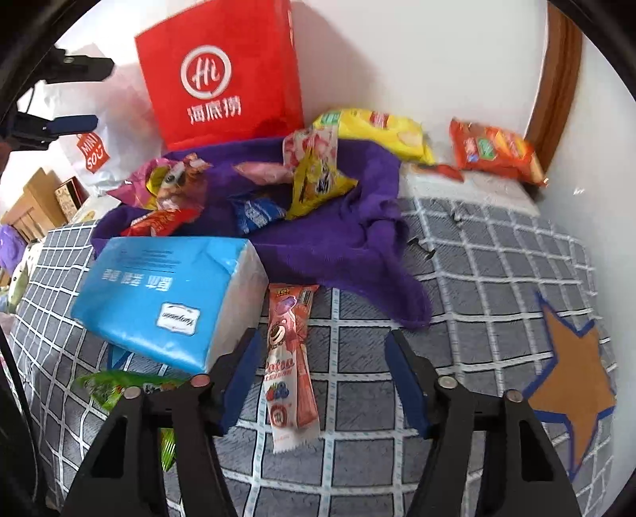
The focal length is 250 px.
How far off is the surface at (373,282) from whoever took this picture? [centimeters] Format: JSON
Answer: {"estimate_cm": 16.5}
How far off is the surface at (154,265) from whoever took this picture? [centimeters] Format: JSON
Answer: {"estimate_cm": 13.3}
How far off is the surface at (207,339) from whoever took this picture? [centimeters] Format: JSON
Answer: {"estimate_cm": 10.8}
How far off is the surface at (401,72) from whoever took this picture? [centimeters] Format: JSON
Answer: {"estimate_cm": 29.3}
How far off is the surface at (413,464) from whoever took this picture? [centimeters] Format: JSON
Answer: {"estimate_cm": 10.7}
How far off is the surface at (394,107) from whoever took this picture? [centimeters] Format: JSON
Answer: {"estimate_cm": 34.8}
